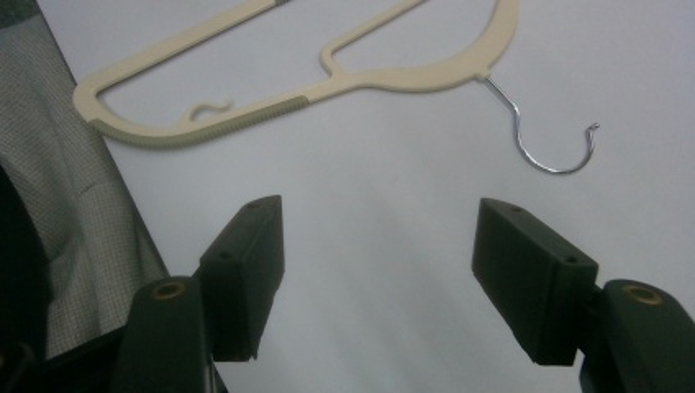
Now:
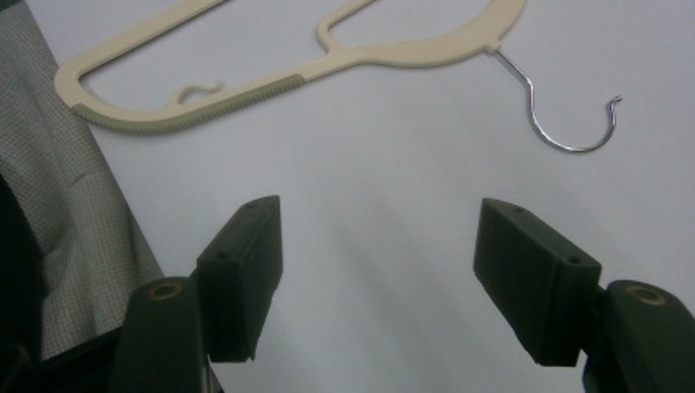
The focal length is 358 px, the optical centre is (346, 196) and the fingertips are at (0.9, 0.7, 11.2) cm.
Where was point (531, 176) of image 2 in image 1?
[517, 194]
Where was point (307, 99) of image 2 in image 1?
[310, 118]
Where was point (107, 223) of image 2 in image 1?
[115, 231]
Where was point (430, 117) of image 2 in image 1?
[424, 138]
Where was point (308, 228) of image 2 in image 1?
[309, 235]
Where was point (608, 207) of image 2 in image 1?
[587, 224]
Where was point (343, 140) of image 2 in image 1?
[343, 157]
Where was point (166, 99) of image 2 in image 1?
[178, 116]
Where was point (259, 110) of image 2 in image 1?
[266, 128]
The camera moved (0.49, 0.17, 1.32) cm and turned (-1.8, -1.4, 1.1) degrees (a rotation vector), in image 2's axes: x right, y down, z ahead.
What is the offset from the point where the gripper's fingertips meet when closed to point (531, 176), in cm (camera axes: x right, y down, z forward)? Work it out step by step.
Same point in image 1: (517, 194)
Lens distortion: small
Without the rotation = (517, 194) rotated by (1.8, 1.4, -1.1) degrees = (528, 179)
Shift in x = 528 - 531 = -3 px, too small to triangulate
Depth by eye ≈ 18.5 cm
Right of the camera = (x - centre x) * depth / focal length = (531 - 346) * 18.5 / 358 = 9.6 cm
Down from the camera = (y - centre y) * depth / focal length = (176 - 196) * 18.5 / 358 = -1.0 cm
Offset = (right, down, depth) - fingertips = (9.6, -1.0, 18.5) - (0.9, 0.7, 11.2) = (8.7, -1.7, 7.3) cm
Would closing now pinch that exact spot? no
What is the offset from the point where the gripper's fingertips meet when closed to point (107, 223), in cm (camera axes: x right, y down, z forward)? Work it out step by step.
Same point in image 1: (115, 231)
Lens distortion: small
Without the rotation = (115, 231) rotated by (1.8, 1.4, -1.1) degrees = (128, 223)
Shift in x = 128 - 107 = 21 px
Pixels from centre = 128 - 346 = -218 px
Depth = (focal length * move right - pixels from centre * move ahead) / shift = (358 * 0.49 - (-218) * 1.32) / 21 = (175.42 - (-287.76)) / 21 = 463.18 / 21 = 22.1 cm
Right of the camera ≈ -15.0 cm
Down from the camera ≈ 1.7 cm
Offset = (right, down, depth) - fingertips = (-15.0, 1.7, 22.1) - (0.9, 0.7, 11.2) = (-15.9, 1.0, 10.9) cm
Would closing now pinch that exact spot? no
